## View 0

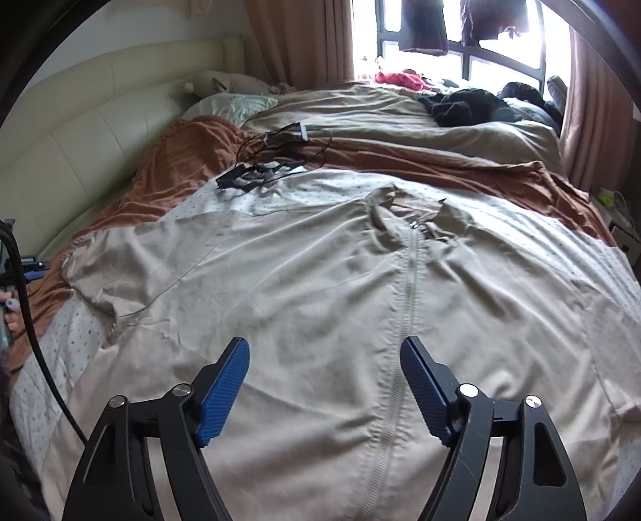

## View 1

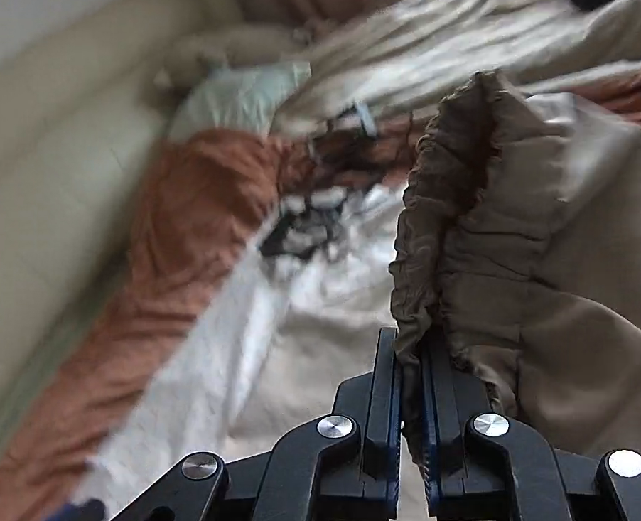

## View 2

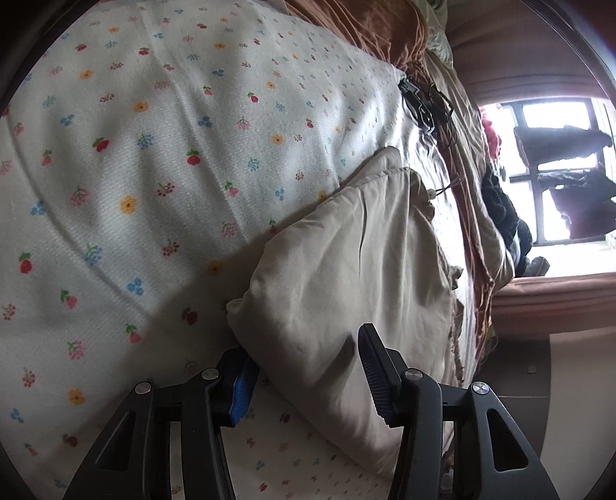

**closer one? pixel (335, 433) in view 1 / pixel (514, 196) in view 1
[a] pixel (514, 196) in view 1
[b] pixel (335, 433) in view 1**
[b]

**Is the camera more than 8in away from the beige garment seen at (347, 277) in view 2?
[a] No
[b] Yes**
[a]

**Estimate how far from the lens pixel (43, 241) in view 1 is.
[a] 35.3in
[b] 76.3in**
[a]

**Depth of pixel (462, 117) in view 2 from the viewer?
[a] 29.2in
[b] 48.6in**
[a]

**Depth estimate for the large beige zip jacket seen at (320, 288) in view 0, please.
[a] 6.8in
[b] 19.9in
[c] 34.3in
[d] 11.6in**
[d]

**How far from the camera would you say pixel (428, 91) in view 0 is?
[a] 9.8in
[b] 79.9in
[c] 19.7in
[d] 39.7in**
[d]

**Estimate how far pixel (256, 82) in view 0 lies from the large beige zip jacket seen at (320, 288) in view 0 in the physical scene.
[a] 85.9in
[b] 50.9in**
[b]

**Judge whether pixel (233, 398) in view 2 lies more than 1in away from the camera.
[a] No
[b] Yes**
[b]

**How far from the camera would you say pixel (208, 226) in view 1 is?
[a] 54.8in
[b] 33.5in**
[b]

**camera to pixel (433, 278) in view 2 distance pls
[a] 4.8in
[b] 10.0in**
[b]

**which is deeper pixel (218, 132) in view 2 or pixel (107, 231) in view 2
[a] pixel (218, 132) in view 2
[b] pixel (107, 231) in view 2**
[a]

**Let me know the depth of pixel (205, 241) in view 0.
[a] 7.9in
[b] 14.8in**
[b]

